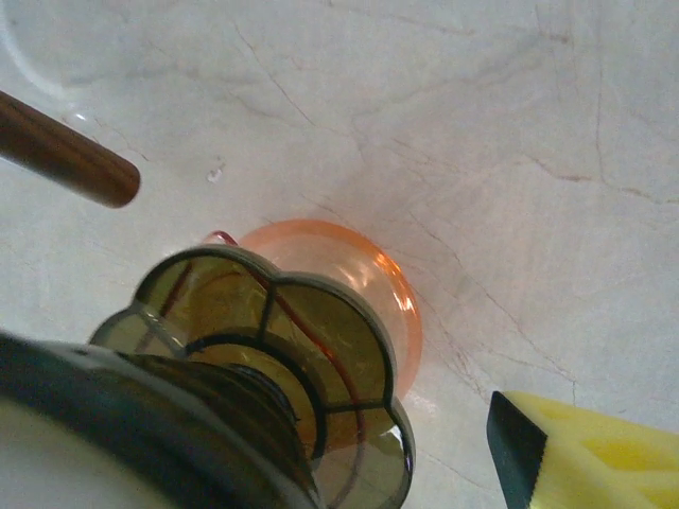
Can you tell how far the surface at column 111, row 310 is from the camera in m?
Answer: Seen from the camera, the surface at column 111, row 310 lies at a depth of 0.23 m.
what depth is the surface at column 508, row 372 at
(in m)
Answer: Judging by eye, the surface at column 508, row 372 is 0.19 m from the camera.
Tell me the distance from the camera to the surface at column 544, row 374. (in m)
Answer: The distance from the camera to the surface at column 544, row 374 is 0.19 m.
